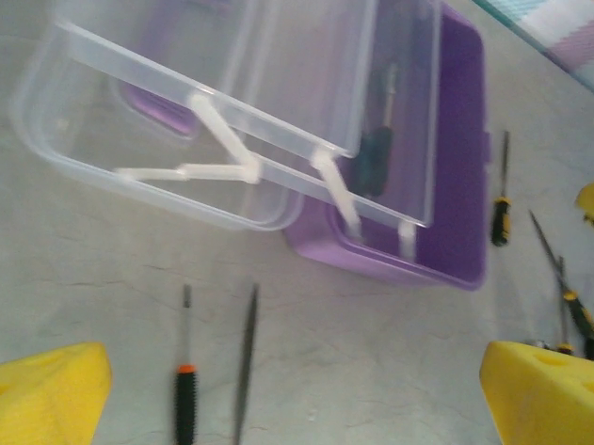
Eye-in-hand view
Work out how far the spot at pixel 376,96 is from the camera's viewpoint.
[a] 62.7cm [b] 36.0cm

b

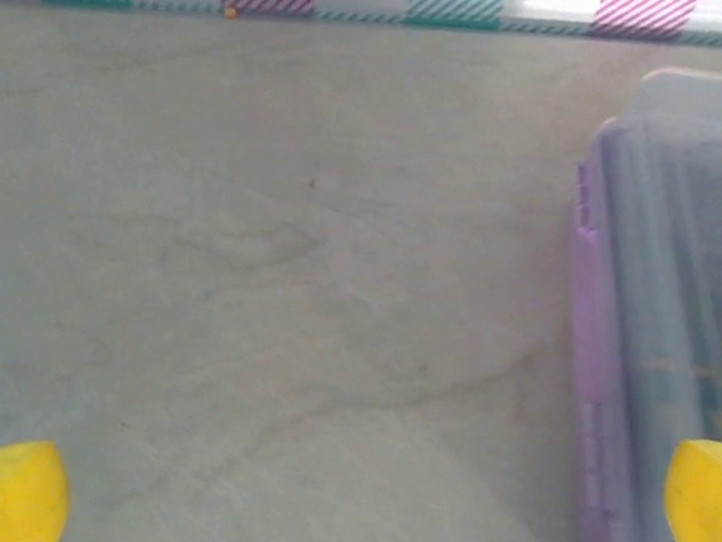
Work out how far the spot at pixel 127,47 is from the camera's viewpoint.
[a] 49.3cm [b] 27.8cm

a

